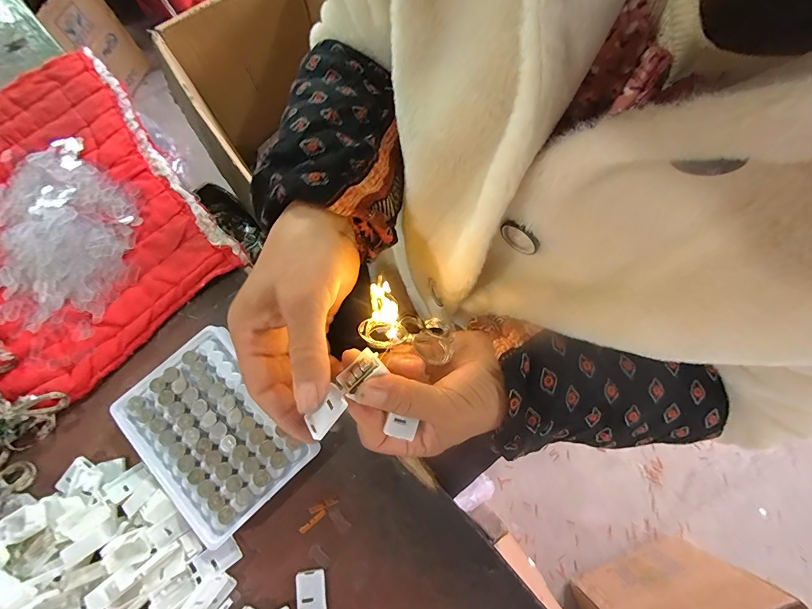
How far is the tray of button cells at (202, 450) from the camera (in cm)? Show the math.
Edges: (158, 366), (267, 502)
Physical size ≈ 13.0 cm
Apparent size = sqrt((267 - 158)^2 + (502 - 366)^2) = 174 px
Focal length ≈ 380 px
Distance = focal length * physical size / apparent size = 380 * 13.0 / 174 = 28.4 cm
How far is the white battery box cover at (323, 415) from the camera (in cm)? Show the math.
Edges: (344, 392), (310, 433)
Physical size ≈ 3.0 cm
Apparent size = sqrt((344 - 310)^2 + (433 - 392)^2) = 53 px
Distance = focal length * physical size / apparent size = 380 * 3.0 / 53 = 21.5 cm
